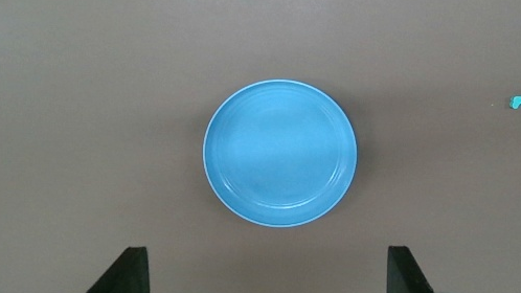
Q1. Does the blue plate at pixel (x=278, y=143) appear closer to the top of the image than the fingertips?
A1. yes

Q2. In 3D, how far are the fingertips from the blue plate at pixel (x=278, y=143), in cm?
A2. 37.4 centimetres

